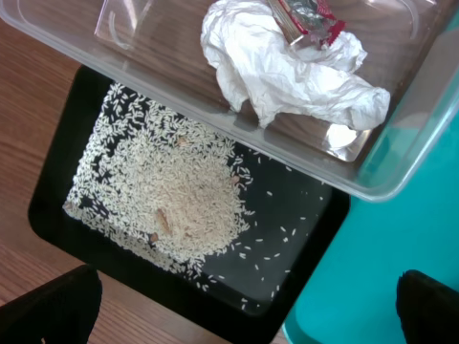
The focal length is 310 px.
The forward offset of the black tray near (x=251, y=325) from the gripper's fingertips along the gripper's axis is 15 centimeters.
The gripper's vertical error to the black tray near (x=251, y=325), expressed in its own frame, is 21 centimeters down.
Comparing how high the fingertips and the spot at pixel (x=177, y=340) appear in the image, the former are higher.
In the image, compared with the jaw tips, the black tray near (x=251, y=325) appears lower.
